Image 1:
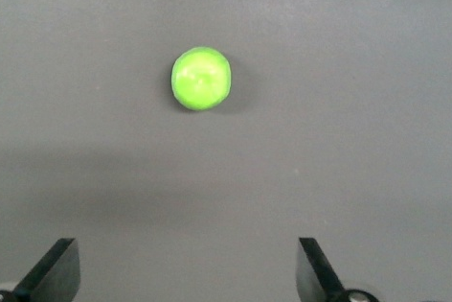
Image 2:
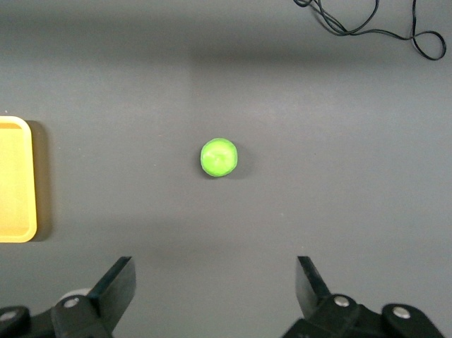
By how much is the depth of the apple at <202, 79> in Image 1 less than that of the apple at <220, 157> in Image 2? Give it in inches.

3.5 inches.

